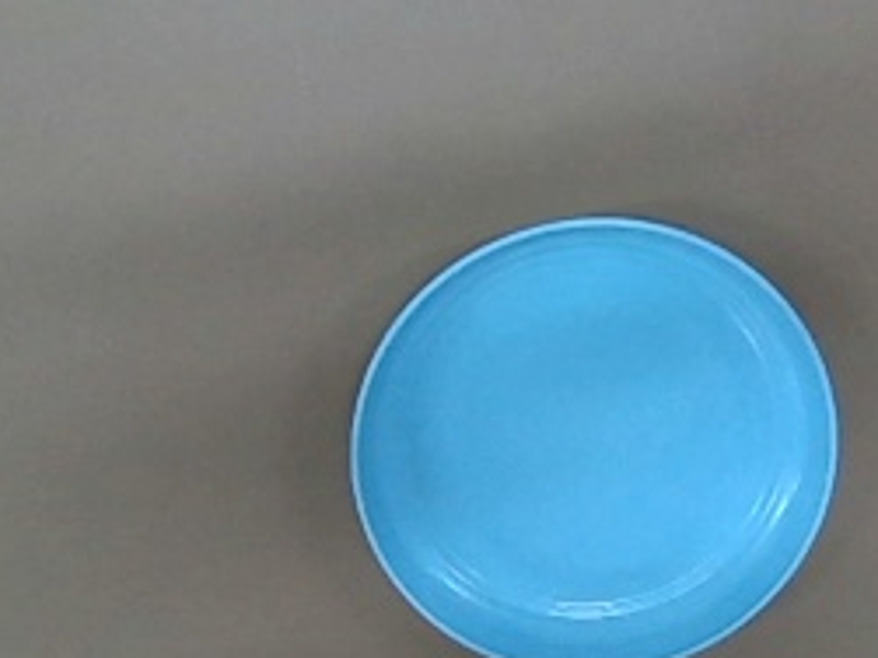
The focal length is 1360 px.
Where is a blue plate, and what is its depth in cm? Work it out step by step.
Pixel: (599, 407)
Edge pixels: (355, 446), (834, 446)
Apparent size = 834 - 355 = 479 px
Physical size ~ 19.5 cm
Distance from the camera = focal length * physical size / apparent size = 1360 * 19.5 / 479 = 55.4 cm
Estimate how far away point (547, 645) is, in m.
0.572
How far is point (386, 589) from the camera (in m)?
0.582
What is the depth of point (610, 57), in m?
0.541
